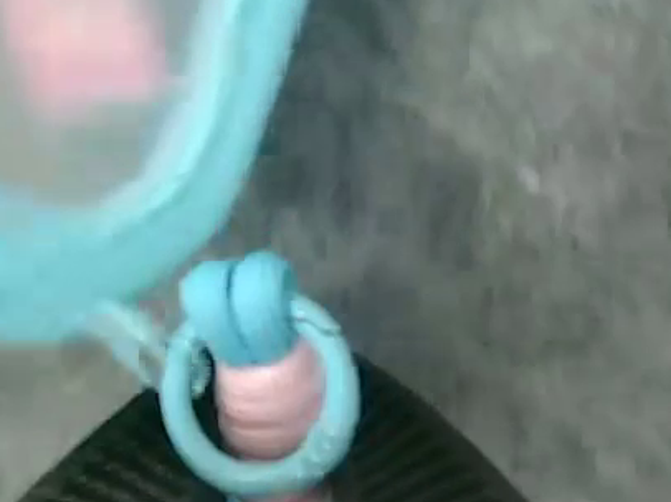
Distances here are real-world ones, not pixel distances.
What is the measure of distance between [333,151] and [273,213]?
1.6 centimetres

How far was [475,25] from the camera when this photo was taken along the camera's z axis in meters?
0.140

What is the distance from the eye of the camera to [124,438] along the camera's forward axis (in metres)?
0.099

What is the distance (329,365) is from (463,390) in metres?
0.046

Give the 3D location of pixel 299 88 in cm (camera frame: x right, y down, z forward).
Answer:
(-0.7, -3.1, 14.0)

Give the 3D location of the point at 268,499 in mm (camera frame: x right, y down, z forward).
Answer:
(-10, 36, 108)

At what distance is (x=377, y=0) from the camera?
0.455ft

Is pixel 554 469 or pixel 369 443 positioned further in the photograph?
pixel 554 469

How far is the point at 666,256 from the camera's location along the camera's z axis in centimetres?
14.5

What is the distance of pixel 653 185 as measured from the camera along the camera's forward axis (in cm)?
14.4

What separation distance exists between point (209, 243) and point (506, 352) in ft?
0.201

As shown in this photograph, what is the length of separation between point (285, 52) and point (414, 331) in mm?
58

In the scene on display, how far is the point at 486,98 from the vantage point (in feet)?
0.463

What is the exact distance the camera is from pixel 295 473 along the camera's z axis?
4.08 inches

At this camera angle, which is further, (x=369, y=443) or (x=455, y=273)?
(x=455, y=273)

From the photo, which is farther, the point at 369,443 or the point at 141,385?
the point at 141,385

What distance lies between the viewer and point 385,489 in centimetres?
9.5

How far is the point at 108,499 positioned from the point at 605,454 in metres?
0.100

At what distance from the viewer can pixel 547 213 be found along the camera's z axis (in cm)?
14.4

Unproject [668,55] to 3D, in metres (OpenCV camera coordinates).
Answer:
(0.064, -0.038, 0.142)

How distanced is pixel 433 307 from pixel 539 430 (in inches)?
1.27
